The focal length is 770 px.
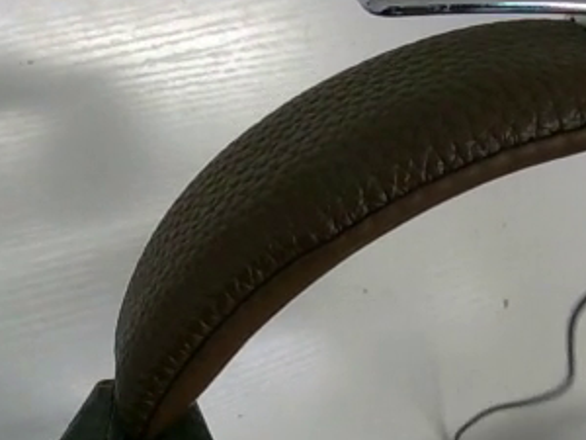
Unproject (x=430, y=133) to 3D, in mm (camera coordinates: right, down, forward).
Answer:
(16, -10, 96)

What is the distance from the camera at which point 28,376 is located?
0.979 feet

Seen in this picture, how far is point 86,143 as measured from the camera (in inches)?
11.73

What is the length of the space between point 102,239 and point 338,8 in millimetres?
143

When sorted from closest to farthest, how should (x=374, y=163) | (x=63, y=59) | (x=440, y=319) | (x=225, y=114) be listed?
(x=374, y=163)
(x=63, y=59)
(x=225, y=114)
(x=440, y=319)

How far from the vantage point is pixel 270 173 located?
10.1cm

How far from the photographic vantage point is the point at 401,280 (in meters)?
0.39

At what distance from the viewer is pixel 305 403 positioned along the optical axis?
373mm

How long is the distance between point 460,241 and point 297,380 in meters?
0.11

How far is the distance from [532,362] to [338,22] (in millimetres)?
226

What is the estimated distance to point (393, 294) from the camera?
1.279 feet

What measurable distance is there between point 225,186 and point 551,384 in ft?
1.32

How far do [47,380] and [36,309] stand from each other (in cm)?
3.1

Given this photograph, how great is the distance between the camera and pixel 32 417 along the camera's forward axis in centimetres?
30.1

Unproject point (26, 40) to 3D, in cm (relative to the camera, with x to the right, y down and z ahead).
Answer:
(-9.9, -6.7, 28.1)

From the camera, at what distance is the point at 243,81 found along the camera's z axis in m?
0.33

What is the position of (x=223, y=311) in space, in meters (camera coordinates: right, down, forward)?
(-0.009, 0.012, 0.099)

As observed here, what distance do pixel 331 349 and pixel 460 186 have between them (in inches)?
11.28

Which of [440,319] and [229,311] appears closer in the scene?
[229,311]

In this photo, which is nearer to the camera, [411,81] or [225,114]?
[411,81]

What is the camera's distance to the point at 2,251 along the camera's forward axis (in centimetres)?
28.6

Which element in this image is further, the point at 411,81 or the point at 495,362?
the point at 495,362

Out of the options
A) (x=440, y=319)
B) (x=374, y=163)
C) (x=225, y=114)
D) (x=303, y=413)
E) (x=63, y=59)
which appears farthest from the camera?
(x=440, y=319)
